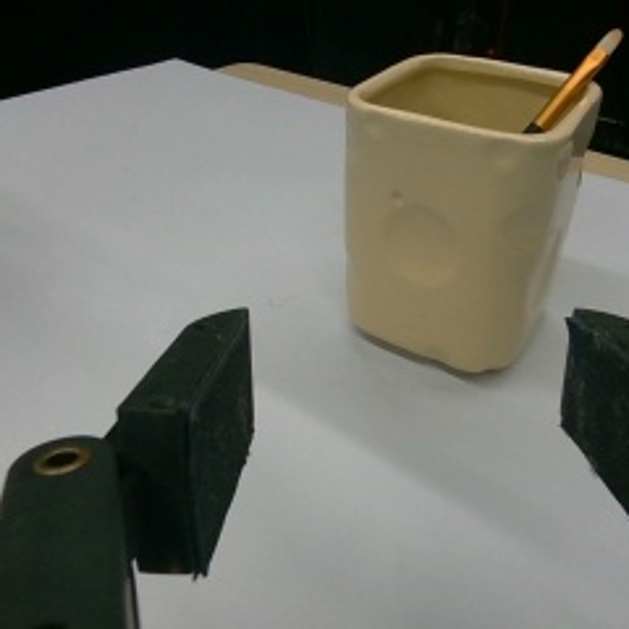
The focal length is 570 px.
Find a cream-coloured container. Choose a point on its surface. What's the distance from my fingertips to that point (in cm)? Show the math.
Where the fingertips would meet: pixel (405, 346), depth ≈ 11.2 cm
Cream-coloured container: pixel (459, 184), depth ≈ 19.3 cm
Ahead = object depth - fingertip depth = 19.3 - 11.2 = 8.1 cm
Right of the fingertips ≈ 2.5 cm
Down from the fingertips ≈ -5.0 cm
Straight-line distance = sqrt(ahead^2 + right^2 + down^2) = sqrt(8.1^2 + 2.5^2 + (-5.0)^2) = 9.8 cm
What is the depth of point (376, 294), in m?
0.24
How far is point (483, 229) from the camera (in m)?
0.20
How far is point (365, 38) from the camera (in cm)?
153.2
